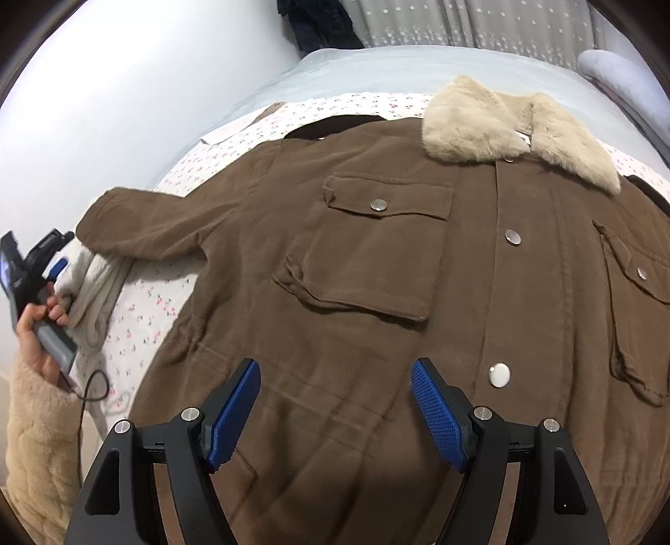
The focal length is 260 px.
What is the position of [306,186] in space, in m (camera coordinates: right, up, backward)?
(-0.030, 0.102, -0.241)

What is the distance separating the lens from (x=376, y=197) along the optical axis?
8.15 inches

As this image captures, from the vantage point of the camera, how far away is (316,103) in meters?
0.437

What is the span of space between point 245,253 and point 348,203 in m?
0.099

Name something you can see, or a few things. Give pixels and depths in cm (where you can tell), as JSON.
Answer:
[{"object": "large brown coat", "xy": [377, 294], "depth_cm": 15.9}, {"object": "folded grey blanket", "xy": [620, 76]}, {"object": "beige fur collar", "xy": [519, 130], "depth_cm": 19.6}]

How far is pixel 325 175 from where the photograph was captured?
243mm

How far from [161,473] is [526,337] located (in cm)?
27.3

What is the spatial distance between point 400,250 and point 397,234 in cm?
1.6

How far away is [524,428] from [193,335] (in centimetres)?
22.3

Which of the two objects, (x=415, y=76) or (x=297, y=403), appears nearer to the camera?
(x=297, y=403)

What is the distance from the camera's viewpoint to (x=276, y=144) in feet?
1.015

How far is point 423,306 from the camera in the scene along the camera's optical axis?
146mm

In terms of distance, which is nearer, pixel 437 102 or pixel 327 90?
pixel 437 102

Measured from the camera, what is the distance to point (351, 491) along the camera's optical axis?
0.102 m

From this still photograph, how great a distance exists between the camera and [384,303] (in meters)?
0.155

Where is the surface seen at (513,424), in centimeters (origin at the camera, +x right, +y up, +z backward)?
(6.2, -4.8, -6.6)

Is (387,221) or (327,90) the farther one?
(327,90)

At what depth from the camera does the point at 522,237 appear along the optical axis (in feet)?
0.479
